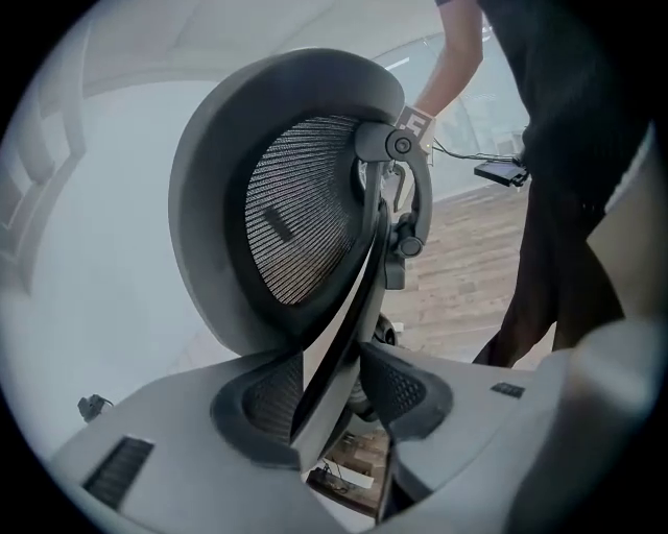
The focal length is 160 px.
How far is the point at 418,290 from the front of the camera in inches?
52.42

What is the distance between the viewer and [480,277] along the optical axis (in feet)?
3.320

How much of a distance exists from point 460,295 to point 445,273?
28.4cm

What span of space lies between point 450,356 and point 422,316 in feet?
1.246

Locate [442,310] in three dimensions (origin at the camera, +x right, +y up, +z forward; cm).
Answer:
(82.7, -33.4, 106.1)

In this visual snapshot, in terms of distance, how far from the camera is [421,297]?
1260 millimetres

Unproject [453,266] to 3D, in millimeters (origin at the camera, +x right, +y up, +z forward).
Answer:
(1102, 8, 1266)

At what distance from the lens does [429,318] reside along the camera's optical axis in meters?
1.080

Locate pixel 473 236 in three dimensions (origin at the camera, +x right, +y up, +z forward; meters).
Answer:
(1.455, 0.328, 1.330)

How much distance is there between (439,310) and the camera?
107.2 cm

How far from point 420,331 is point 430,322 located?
10.2cm

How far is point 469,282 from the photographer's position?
3.476 ft

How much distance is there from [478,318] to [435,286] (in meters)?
0.465

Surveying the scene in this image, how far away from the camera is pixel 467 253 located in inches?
49.43

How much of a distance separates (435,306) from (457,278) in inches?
12.87

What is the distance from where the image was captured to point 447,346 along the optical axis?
2.802ft

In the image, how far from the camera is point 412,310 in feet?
4.017
